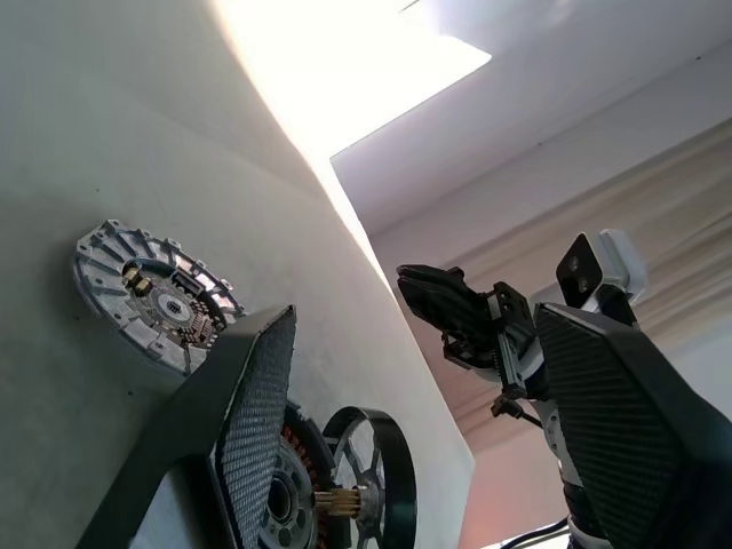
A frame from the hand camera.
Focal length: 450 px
Prompt: Point (239, 335) is less than 100 mm from camera, true? Reply YES or NO.
Response: YES

Prompt: Does point (162, 262) lie beyond 400 mm of the camera? Reply YES or NO.
Response: NO

Prompt: How much distance lies between point (162, 262) and point (687, 475), point to point? Measure in mm. A rough figure will do. Leave out the unit.
Response: 211

